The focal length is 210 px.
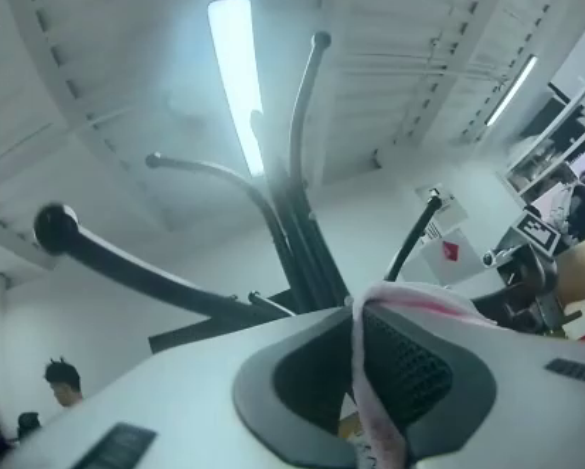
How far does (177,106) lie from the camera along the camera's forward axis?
1.307 meters

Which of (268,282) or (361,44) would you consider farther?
(268,282)

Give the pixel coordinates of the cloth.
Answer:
(376, 403)

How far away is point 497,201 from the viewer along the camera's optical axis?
2.070 m

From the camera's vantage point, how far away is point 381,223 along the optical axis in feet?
7.105

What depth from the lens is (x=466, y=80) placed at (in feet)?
5.190

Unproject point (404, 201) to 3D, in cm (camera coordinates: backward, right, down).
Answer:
(-223.1, 128.9, -35.9)

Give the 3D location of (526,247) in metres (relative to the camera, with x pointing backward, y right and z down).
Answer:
(-0.152, 0.258, 0.028)

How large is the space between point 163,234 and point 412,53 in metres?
3.036

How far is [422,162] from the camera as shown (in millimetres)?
2286

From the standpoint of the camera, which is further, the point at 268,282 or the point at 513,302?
the point at 268,282

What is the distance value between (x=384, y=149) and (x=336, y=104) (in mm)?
1112

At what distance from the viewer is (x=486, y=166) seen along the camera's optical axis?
2.380 meters

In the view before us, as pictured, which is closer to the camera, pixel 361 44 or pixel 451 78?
pixel 361 44

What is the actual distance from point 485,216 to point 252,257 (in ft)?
9.076

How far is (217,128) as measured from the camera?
1.569 meters

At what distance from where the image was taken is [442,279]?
137.1 cm

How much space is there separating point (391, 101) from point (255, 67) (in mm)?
1593
